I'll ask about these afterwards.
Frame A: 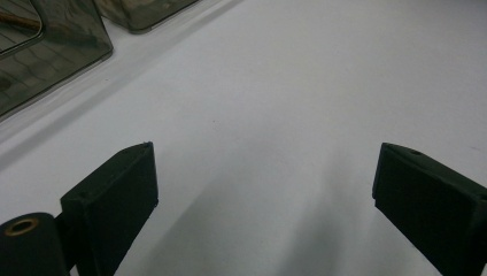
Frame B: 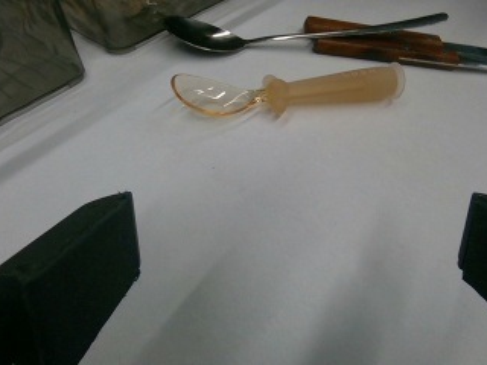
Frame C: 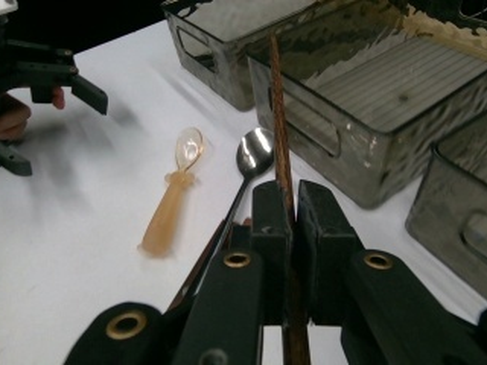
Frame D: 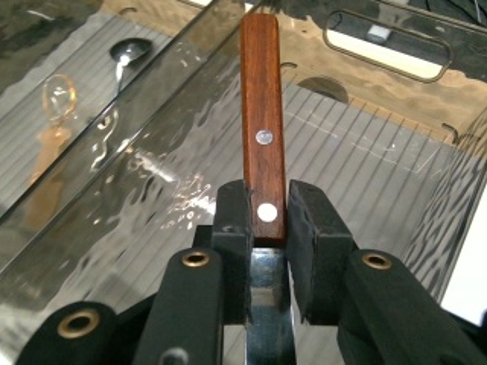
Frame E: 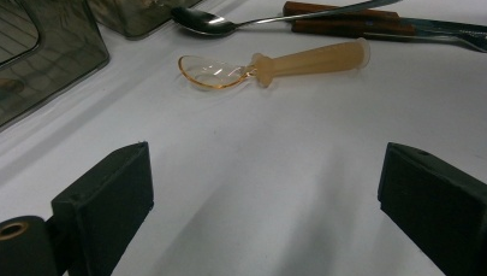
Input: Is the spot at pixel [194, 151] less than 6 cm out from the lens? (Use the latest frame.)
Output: No
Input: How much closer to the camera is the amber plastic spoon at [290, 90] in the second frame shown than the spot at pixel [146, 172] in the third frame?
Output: 13.4 cm
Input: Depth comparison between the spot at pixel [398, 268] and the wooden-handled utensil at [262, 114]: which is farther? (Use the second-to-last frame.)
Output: The wooden-handled utensil at [262, 114]
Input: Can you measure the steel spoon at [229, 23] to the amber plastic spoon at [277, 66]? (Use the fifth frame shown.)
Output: ~6.3 cm
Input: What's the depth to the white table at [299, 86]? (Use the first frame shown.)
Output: ~16.9 cm
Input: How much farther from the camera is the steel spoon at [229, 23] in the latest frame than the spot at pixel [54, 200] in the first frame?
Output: 8.8 cm
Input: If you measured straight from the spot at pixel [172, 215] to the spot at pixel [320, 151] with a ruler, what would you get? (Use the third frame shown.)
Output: ~12.5 cm
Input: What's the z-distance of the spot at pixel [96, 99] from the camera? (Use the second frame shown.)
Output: ~18.4 cm
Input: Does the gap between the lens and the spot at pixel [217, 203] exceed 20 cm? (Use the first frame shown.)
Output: No
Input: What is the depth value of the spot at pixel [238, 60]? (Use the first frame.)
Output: ~18.3 cm
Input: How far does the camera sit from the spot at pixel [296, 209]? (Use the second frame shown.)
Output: ~14.5 cm
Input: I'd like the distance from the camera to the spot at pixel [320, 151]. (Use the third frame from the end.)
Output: ~25.5 cm
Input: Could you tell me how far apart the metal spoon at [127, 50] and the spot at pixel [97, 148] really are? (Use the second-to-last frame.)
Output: ~14.8 cm
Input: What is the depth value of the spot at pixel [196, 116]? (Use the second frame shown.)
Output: ~17.9 cm
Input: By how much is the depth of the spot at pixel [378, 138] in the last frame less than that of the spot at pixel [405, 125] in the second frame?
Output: 2.7 cm
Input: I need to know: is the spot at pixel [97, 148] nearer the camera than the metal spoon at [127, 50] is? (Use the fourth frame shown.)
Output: Yes
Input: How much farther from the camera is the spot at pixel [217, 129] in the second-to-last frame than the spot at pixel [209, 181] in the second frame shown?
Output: 9.1 cm
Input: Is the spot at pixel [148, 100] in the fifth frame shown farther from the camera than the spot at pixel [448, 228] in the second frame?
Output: Yes
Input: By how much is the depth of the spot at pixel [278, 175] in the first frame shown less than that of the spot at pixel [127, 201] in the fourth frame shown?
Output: 5.8 cm
